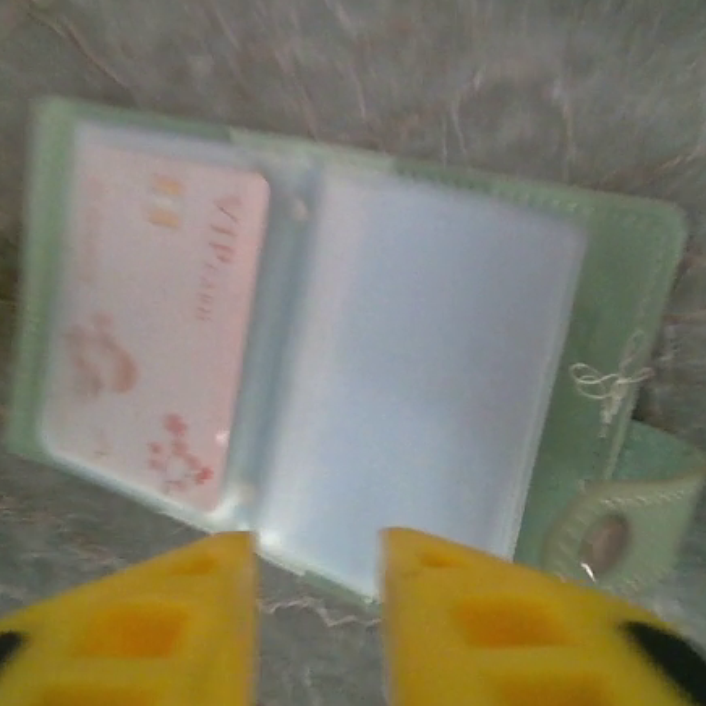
<question>How far do the arm's fingertips sit from the pink VIP card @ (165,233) (centimetres)?</question>
<answer>9.5 cm</answer>
<question>Is the gap between the fingertips and the green card holder @ (593,470) smaller than 4.3 cm? Return a boolean.</question>
<answer>False</answer>
